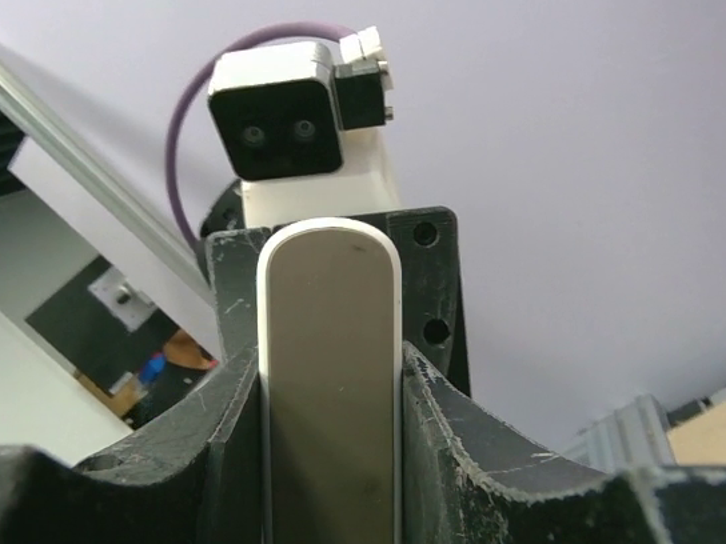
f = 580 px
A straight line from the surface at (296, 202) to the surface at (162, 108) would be 56.1 cm long.
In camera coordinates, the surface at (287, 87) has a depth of 18.6 cm.
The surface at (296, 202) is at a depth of 21.4 cm.
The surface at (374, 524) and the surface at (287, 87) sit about 13.3 cm from each other.
